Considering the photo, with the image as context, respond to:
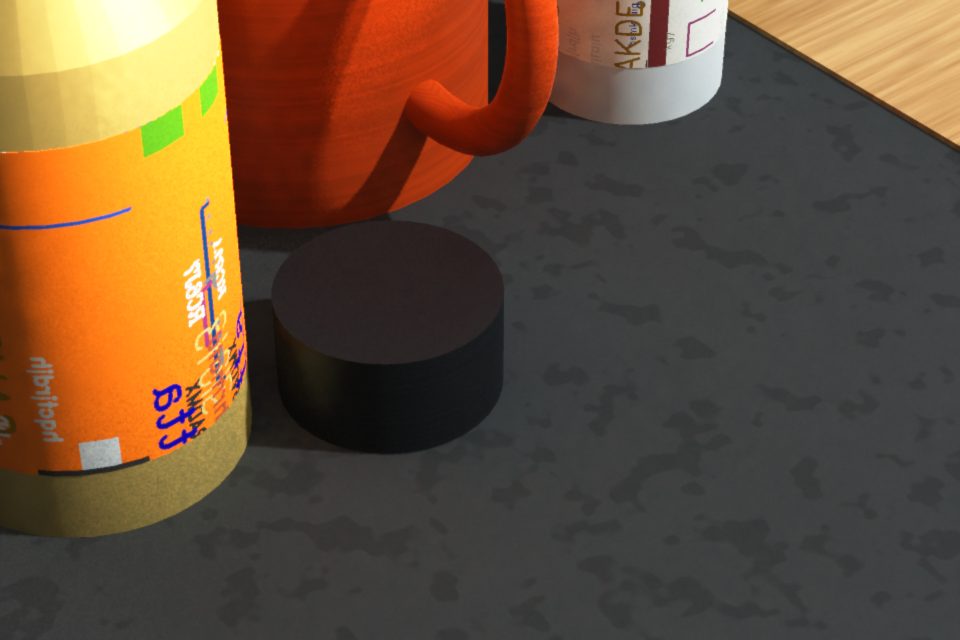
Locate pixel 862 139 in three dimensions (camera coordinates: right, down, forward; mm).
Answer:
(85, -40, 496)

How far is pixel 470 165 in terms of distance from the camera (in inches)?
19.24

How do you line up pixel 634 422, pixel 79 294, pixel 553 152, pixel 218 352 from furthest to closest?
pixel 553 152, pixel 634 422, pixel 218 352, pixel 79 294

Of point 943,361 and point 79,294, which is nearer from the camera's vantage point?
point 79,294

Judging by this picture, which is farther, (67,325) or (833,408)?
(833,408)

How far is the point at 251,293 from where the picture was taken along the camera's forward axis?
0.454 metres

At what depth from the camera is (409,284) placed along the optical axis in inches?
16.53

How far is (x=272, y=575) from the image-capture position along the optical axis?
39.1 cm

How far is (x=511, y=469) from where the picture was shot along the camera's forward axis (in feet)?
1.354

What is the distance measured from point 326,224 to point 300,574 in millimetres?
103

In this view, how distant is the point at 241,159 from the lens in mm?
461

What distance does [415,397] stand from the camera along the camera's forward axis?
0.408m

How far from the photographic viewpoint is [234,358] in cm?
40.1

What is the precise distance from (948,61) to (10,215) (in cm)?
25.1

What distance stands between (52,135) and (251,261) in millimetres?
119

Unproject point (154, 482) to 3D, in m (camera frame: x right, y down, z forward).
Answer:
(-0.058, 0.029, 0.396)

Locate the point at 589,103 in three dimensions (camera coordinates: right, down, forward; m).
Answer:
(0.025, -0.049, 0.500)

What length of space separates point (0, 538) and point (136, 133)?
0.291 ft

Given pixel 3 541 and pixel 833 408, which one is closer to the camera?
pixel 3 541

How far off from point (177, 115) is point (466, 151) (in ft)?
0.349

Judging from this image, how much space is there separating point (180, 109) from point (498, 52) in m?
0.178

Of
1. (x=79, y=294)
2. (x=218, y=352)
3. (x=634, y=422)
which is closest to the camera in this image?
(x=79, y=294)

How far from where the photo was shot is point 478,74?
481mm
